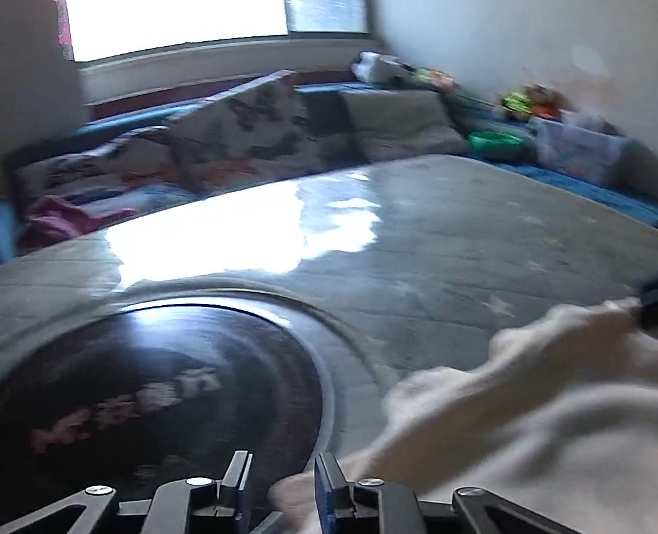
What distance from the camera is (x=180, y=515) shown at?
0.080 meters

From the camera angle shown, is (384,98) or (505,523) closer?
(505,523)

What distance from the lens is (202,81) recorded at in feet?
7.943

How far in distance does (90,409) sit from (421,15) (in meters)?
3.151

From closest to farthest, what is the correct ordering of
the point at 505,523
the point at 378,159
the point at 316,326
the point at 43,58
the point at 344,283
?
the point at 505,523 < the point at 316,326 < the point at 344,283 < the point at 43,58 < the point at 378,159

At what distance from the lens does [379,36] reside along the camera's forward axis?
3090mm

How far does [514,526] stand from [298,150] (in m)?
1.996

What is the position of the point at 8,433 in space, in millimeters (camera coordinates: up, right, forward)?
(-92, -190, 210)

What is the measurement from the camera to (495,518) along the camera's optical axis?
81mm

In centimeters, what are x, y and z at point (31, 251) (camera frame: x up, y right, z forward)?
(8.5, -89.2, 118.3)

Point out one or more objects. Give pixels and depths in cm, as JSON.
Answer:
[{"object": "cream-white garment", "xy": [557, 437], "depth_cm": 16.8}]

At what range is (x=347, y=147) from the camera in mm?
2241

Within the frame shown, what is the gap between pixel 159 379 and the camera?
0.262 m

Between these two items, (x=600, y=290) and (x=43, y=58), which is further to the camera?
(x=43, y=58)

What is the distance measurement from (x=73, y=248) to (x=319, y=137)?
1.804 metres

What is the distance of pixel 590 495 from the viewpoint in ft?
0.478

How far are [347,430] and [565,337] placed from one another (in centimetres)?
12.6

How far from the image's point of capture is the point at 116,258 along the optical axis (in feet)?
1.431
